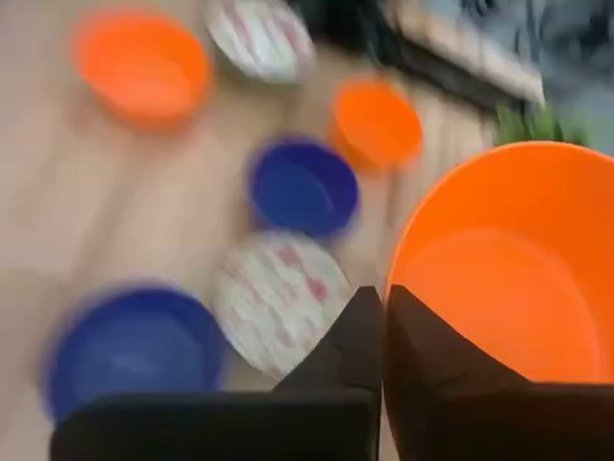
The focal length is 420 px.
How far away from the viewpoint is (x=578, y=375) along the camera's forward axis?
144mm

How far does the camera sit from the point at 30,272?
343 mm

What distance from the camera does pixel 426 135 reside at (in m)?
0.558

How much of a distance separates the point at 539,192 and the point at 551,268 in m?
0.033

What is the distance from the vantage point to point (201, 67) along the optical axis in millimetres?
423

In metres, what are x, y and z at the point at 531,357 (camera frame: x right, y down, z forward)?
(0.081, 0.046, 0.143)

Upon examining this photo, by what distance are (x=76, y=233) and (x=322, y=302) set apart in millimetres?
219

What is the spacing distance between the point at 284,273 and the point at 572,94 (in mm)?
2314

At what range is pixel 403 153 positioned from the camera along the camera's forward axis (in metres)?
0.477

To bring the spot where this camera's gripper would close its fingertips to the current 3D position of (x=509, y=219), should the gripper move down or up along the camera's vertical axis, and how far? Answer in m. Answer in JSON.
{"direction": "up", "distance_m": 0.024}

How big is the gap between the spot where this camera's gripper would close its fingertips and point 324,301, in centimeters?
28.3

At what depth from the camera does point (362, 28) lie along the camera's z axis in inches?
21.65

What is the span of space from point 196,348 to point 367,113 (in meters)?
0.319

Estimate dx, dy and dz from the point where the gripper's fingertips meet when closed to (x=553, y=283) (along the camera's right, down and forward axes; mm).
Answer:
(75, 1, 45)

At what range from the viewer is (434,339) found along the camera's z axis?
73 mm

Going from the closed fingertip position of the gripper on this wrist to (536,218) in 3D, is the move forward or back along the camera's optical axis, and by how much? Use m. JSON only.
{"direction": "forward", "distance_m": 0.042}

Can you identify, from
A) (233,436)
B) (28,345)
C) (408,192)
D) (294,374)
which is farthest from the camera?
(408,192)

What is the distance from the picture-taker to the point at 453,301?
14.3cm

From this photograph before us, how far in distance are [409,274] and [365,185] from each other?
0.358m

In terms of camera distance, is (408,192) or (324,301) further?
(408,192)

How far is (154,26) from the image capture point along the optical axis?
0.426m

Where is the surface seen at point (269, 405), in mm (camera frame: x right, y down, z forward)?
(-3, 15, 35)

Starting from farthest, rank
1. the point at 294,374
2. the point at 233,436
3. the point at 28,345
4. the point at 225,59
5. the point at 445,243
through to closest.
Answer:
the point at 225,59 → the point at 28,345 → the point at 445,243 → the point at 294,374 → the point at 233,436

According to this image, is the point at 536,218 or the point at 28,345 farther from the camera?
the point at 28,345

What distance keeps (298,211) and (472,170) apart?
320 millimetres

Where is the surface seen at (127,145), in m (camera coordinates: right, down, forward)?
(-0.170, -0.081, 0.411)
